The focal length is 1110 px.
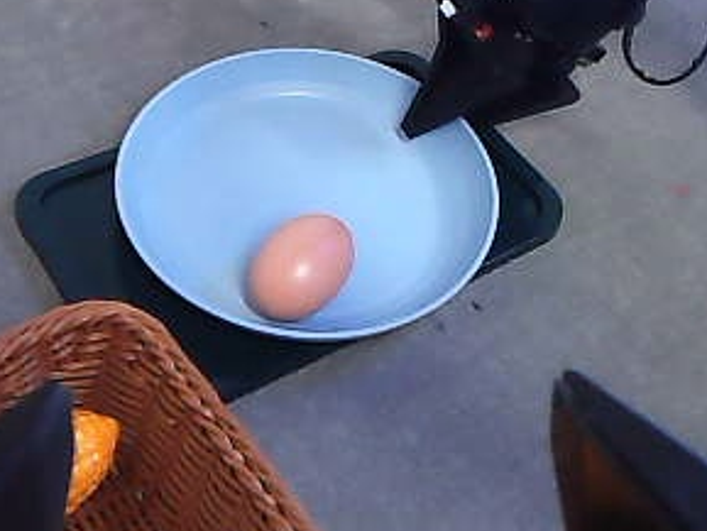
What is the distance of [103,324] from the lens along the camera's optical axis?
0.479 m

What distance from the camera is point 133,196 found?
0.577 meters

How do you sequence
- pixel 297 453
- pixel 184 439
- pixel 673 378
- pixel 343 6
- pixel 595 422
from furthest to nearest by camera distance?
pixel 343 6 > pixel 673 378 > pixel 297 453 > pixel 184 439 > pixel 595 422

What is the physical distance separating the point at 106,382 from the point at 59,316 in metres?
0.036

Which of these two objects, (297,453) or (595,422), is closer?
(595,422)

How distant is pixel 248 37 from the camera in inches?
27.54

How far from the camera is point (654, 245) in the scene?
638 mm

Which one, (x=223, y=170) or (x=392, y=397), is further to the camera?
(x=223, y=170)

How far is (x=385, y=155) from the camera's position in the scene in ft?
2.113

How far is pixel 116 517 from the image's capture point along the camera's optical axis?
0.482 metres

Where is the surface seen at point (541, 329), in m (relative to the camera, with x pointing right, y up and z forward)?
(0.098, -0.033, 0.590)

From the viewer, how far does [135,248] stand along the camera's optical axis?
0.578 meters

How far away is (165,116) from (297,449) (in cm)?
20.6

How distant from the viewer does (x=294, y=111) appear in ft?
2.145

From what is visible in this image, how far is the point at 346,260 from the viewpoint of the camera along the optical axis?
56.7 cm

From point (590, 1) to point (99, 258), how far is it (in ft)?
0.922

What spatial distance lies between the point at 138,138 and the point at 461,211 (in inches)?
7.17

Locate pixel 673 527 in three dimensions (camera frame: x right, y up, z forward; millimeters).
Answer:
(26, -21, 95)

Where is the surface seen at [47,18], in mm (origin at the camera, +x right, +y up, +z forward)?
(-193, 156, 687)

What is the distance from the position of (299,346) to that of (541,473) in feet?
0.423

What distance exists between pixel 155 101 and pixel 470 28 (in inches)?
7.07

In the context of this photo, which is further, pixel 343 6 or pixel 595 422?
pixel 343 6

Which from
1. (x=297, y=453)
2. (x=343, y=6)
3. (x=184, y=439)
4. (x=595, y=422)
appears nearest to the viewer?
(x=595, y=422)
